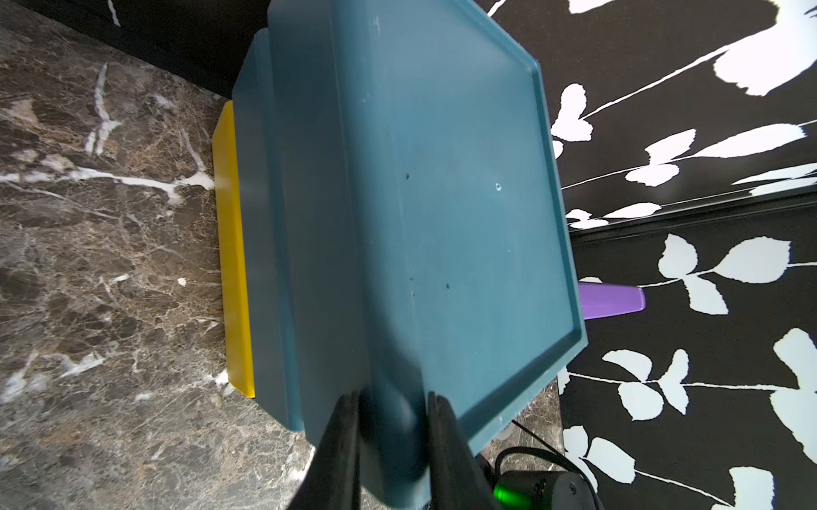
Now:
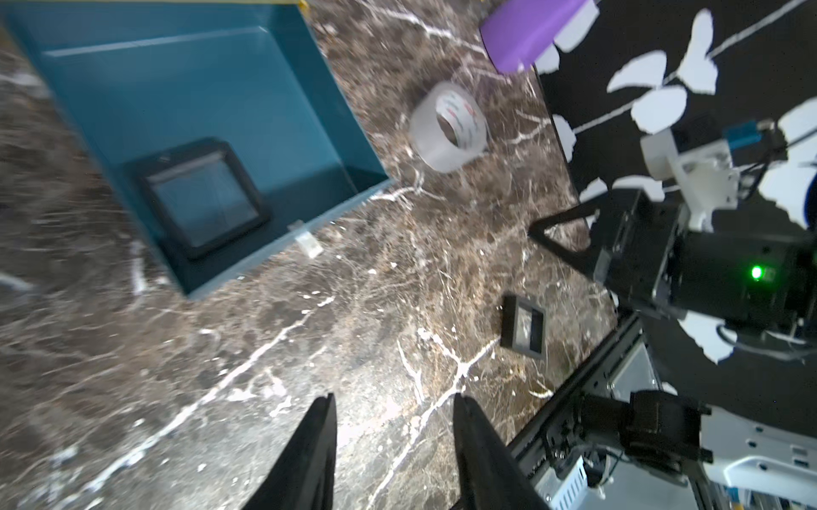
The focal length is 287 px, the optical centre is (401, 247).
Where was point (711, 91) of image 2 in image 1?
[682, 410]
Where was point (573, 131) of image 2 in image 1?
[569, 373]
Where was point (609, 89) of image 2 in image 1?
[604, 358]
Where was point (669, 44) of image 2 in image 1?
[654, 358]
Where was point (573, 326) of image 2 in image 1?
out of view
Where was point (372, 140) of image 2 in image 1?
hidden
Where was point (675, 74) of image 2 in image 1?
[657, 381]
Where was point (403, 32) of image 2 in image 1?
hidden
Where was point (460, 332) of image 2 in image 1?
out of view
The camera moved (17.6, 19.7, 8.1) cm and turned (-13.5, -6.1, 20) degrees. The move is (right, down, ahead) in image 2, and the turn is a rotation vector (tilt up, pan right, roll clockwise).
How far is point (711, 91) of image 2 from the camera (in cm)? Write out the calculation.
In image 1: (682, 410)
Lens distortion: small, but non-square pixels can throw off triangulation
Depth ≈ 47.1 cm
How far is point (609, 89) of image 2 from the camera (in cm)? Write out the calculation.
In image 1: (604, 358)
Lens distortion: small, but non-square pixels can throw off triangulation
Depth ≈ 57.6 cm
